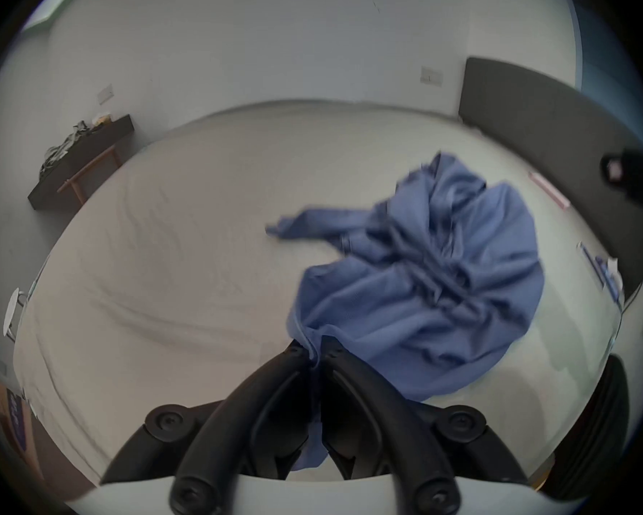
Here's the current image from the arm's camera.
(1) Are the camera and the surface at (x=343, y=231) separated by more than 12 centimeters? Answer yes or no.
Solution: Yes
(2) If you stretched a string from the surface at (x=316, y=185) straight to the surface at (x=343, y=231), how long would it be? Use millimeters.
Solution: About 131 millimeters
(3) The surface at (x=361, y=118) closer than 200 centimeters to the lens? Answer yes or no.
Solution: Yes
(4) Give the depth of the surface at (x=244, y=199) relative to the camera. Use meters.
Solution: About 0.308 meters
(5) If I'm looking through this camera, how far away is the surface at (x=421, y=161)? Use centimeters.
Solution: About 41.2 centimeters
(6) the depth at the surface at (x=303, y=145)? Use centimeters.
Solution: About 45.6 centimeters
